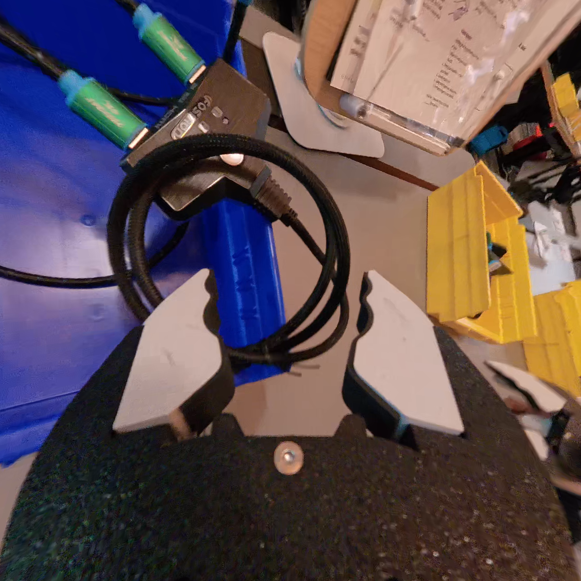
Is the point at (525,267) nearer to the camera than the blue bin near (248,283), or the other way round? Return JSON. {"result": "blue bin near (248,283)"}
in the picture how much farther away the dark grey switch near (217,103) is than the point at (148,351)
Measure in meters. Return JSON. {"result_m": 0.062}
Please tell me the depth of the point at (549,264) as seen from the camera. Measure in meters. Return JSON. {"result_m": 1.069}
